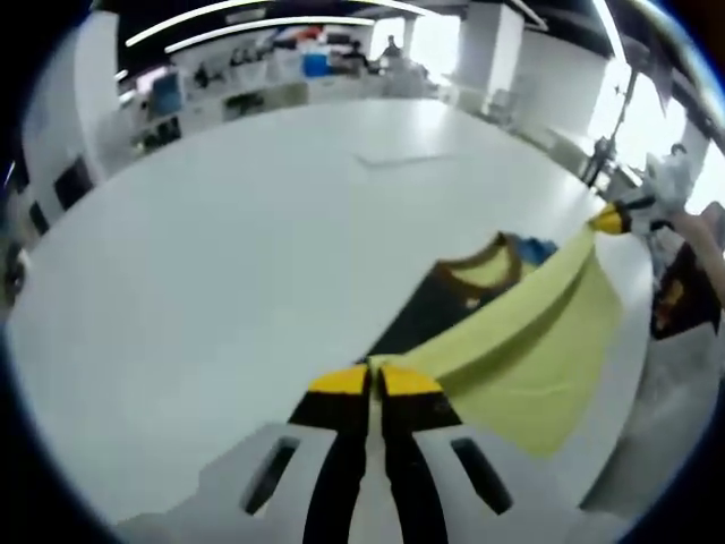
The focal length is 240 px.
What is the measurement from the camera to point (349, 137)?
49.9 centimetres

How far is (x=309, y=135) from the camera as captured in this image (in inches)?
19.84

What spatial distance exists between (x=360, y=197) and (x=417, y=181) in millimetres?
111

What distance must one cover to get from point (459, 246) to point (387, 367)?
21.8 cm

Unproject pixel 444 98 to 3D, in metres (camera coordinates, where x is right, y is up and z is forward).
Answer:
(0.803, 1.841, 2.092)

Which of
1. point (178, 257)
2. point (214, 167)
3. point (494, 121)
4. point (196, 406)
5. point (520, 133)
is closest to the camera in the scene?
point (196, 406)

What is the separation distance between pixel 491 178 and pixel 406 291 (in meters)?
0.355

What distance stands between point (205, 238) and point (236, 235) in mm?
49

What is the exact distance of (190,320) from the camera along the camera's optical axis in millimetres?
190

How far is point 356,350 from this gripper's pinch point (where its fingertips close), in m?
0.073

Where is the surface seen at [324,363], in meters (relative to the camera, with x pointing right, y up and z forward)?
(-0.038, -0.080, 0.184)

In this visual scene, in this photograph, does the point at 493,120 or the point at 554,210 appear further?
the point at 493,120

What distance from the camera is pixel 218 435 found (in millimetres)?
127

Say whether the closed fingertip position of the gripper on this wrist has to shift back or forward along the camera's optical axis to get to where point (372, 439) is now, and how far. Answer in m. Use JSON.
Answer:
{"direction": "forward", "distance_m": 0.020}

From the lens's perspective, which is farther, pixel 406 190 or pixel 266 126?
pixel 266 126

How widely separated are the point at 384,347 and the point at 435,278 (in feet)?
0.301

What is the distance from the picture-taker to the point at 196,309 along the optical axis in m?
0.199

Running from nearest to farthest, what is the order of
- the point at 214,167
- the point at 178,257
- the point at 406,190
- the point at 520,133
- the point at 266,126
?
the point at 178,257 → the point at 406,190 → the point at 214,167 → the point at 266,126 → the point at 520,133

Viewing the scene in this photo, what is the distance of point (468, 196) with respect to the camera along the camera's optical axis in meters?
0.370

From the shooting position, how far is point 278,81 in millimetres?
1560

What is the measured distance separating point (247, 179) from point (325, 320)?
30.3 cm

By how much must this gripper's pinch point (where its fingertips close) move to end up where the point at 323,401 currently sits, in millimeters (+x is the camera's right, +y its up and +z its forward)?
(-16, -1, -45)

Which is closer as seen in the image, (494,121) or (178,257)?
(178,257)

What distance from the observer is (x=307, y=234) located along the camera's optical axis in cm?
28.1

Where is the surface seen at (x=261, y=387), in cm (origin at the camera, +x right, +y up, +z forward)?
(-8.9, -9.8, 16.3)

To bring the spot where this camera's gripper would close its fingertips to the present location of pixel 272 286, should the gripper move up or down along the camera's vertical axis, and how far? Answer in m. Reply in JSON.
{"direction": "up", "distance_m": 0.030}

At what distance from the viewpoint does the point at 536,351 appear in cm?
16.3
